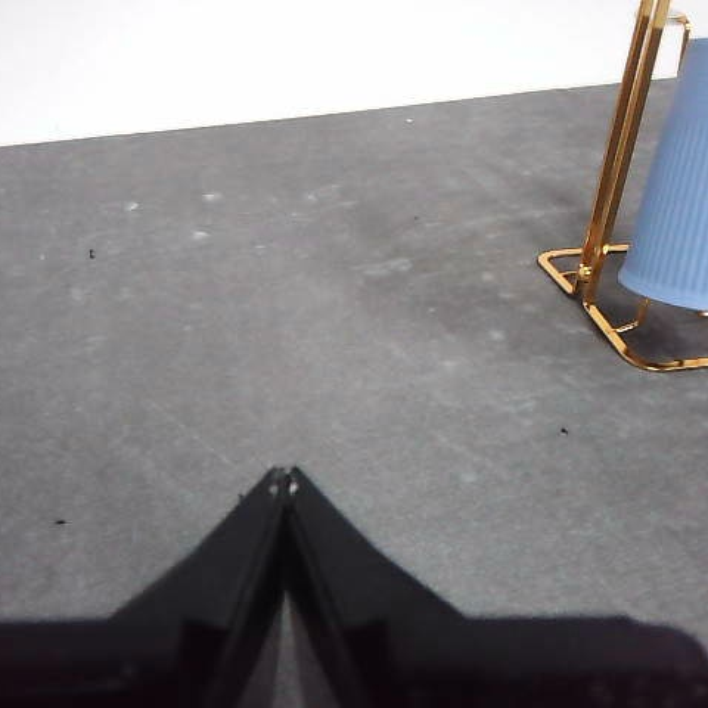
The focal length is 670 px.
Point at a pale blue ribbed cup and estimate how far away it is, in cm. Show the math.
Pixel: (683, 261)
Edges: (681, 71), (681, 306)
Apparent size = 306 - 71 = 235 px
Actual size ≈ 10.1 cm
Distance from the camera = focal length · actual size / apparent size = 670 · 10.1 / 235 = 28.8 cm
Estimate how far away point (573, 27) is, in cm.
72.3
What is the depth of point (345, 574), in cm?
8.8
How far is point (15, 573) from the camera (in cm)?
25.3
